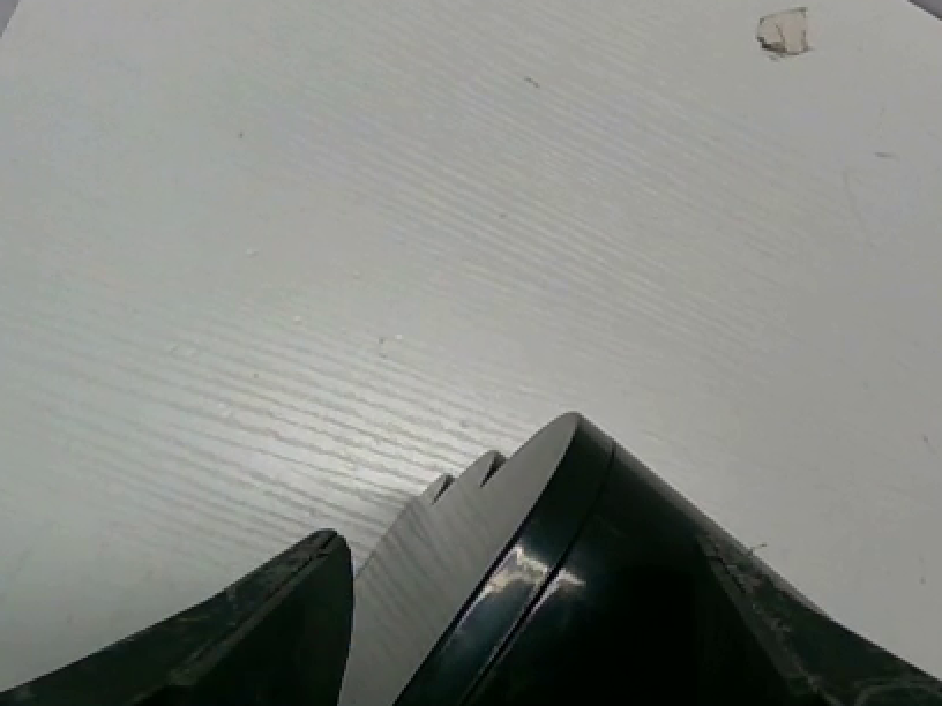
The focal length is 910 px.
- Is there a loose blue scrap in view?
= No
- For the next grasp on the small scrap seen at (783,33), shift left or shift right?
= right
